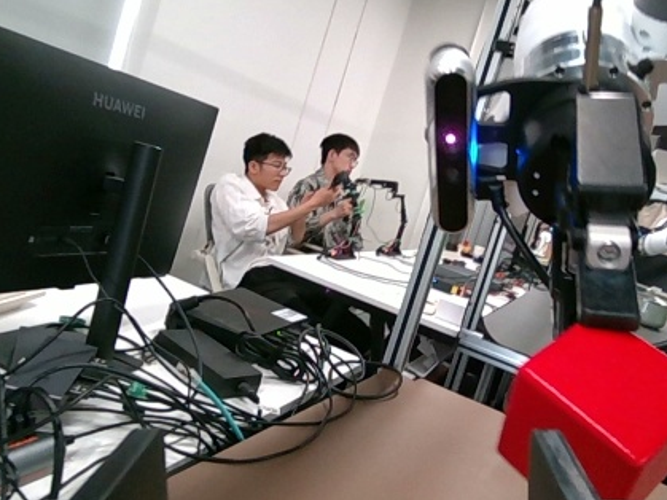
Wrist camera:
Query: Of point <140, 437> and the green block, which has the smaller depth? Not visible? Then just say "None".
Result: None
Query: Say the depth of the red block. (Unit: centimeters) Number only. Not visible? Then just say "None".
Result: 24.3
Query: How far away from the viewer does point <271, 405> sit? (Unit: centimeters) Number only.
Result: 98.4
